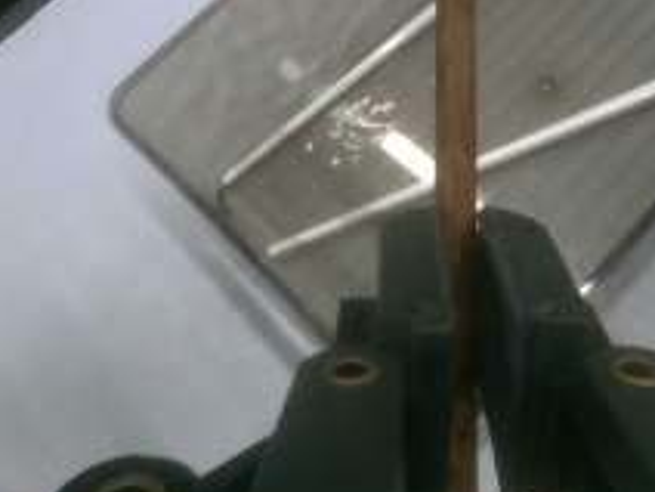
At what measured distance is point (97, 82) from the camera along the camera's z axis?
0.332m

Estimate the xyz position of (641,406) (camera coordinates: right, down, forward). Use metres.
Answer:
(0.029, 0.015, 0.060)

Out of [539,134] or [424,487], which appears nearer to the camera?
[424,487]

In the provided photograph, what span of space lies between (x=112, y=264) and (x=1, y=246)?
0.057m

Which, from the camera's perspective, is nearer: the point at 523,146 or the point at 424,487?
the point at 424,487

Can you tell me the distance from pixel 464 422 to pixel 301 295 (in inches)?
6.98

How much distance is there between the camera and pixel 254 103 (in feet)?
0.898

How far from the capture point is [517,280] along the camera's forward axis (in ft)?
0.254

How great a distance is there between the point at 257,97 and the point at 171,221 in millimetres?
65

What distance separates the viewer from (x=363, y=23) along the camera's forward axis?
285 mm

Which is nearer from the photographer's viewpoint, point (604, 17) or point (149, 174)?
point (604, 17)

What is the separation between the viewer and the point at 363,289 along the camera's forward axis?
0.841ft

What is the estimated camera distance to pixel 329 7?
264 millimetres

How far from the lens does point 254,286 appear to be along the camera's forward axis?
0.893 feet

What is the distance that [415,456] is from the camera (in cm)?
7.2

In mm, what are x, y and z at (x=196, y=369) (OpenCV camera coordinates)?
(-49, 47, 267)

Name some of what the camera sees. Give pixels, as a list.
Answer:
- chopstick [455, 29]

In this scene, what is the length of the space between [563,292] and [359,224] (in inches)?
7.55
